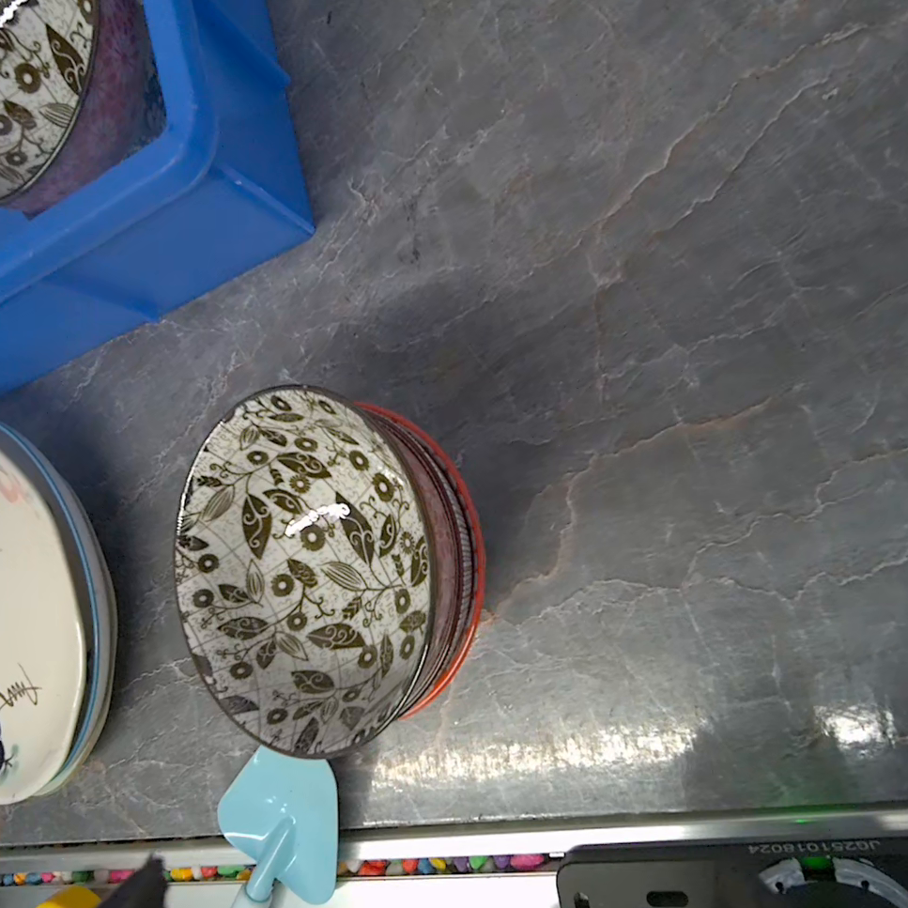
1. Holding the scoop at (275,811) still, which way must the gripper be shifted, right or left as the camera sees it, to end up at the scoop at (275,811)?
Left
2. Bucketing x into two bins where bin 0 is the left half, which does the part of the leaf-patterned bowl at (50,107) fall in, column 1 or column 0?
Column 0
